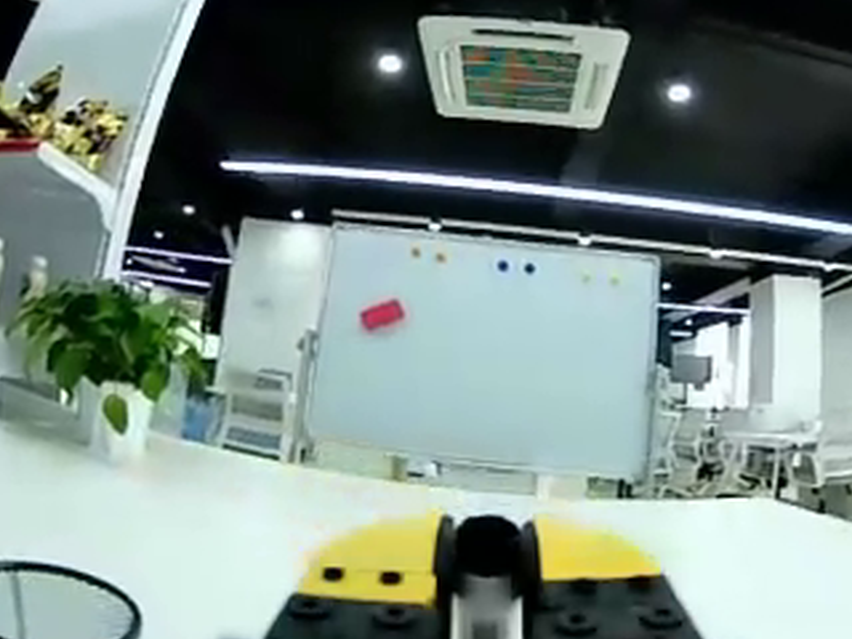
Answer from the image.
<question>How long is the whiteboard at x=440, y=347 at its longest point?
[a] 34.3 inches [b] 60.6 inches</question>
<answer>a</answer>
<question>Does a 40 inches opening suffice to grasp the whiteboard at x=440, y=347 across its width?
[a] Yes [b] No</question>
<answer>a</answer>
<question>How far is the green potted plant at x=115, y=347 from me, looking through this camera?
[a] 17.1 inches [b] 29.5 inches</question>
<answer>b</answer>
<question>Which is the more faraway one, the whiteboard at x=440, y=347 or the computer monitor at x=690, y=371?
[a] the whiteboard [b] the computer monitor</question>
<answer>b</answer>
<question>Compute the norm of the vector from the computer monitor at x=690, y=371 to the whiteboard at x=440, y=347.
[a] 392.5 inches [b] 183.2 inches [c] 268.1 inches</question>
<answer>b</answer>
